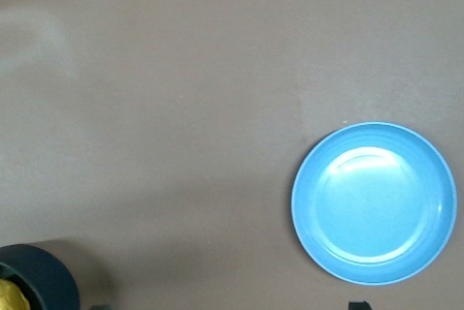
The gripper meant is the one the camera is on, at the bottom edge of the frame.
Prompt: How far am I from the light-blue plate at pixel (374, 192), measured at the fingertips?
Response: ~370 mm.

